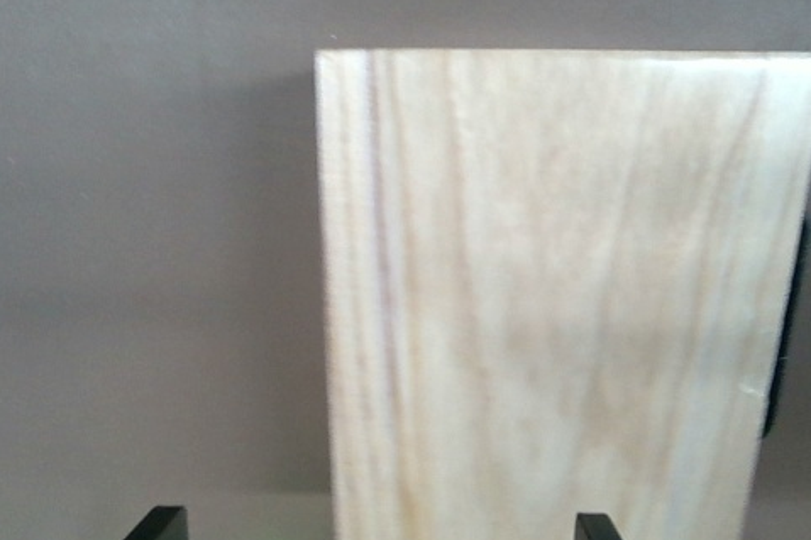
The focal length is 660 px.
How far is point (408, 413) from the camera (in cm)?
39.2
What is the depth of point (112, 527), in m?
0.679
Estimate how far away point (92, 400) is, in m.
0.633
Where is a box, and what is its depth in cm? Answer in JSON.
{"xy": [554, 314], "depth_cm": 36.9}
